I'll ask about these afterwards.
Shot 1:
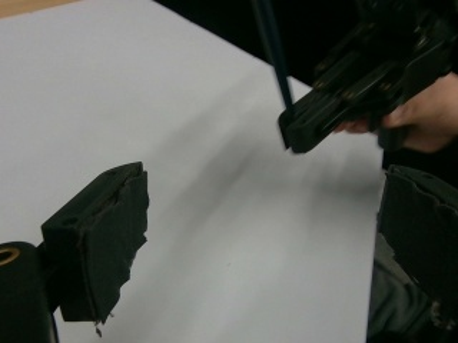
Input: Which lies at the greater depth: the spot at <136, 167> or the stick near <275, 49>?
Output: The farther one is the stick near <275, 49>.
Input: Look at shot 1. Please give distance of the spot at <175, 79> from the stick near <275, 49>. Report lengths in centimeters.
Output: That's roughly 26.0cm.
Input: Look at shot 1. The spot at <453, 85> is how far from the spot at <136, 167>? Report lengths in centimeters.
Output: My estimate is 27.0cm.
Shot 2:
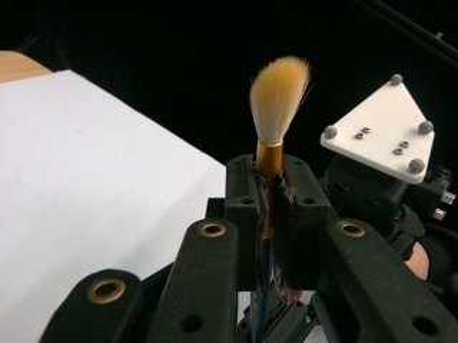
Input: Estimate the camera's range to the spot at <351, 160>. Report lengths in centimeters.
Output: Roughly 18.4cm from the viewpoint.
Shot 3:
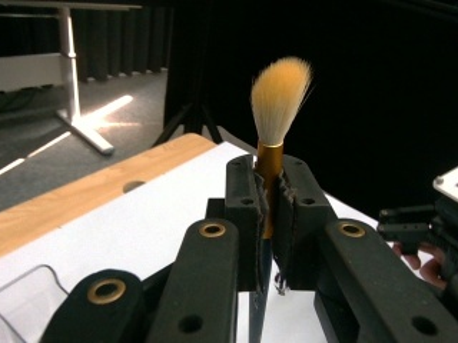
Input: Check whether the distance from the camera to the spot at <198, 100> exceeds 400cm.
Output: Nope
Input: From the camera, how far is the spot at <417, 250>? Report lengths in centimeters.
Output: About 33.3cm.
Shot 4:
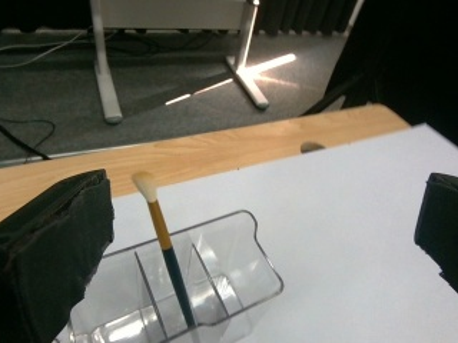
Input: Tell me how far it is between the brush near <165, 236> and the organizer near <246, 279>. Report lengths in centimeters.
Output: It comes to 8.6cm.
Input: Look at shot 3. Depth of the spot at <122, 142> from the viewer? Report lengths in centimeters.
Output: Around 174.1cm.
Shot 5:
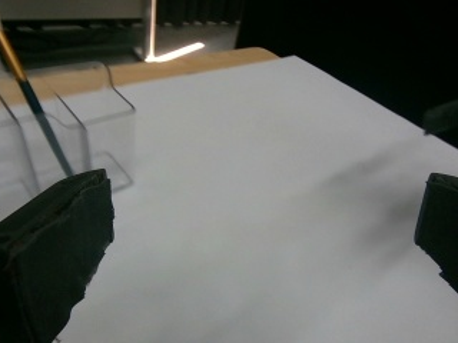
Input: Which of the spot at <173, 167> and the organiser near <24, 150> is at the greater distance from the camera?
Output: The spot at <173, 167> sits farther back.
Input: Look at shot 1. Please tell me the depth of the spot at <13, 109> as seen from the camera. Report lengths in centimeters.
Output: Roughly 28.8cm.
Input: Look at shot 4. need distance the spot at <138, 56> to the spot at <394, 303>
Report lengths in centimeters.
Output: About 181.7cm apart.
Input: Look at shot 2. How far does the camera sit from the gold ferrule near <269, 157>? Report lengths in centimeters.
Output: Approximately 9.6cm.
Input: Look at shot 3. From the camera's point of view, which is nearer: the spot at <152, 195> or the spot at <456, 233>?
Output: The spot at <456, 233>, by the look of it.
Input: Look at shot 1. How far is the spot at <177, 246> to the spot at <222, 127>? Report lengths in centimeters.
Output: Straight line: 16.7cm.
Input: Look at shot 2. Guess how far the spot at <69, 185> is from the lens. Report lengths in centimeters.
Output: That's 32.2cm.
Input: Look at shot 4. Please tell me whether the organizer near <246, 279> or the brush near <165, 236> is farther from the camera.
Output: The farther one is the organizer.
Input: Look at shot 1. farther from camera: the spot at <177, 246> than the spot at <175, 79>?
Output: Nope
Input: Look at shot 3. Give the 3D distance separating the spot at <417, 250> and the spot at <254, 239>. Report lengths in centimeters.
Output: Roughly 32.9cm.
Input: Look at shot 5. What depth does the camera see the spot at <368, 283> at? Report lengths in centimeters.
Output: I'd estimate 28.0cm.
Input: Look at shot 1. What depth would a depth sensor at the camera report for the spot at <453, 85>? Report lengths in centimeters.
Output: The spot at <453, 85> sits about 24.8cm away.
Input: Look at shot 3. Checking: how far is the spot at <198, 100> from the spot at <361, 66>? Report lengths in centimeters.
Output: It comes to 80.8cm.
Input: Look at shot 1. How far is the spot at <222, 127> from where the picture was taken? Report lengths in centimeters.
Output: 37.0cm or so.
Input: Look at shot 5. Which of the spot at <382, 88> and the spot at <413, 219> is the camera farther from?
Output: The spot at <382, 88>, by depth.
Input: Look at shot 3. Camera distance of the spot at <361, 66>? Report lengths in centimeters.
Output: Somewhere near 109.6cm.
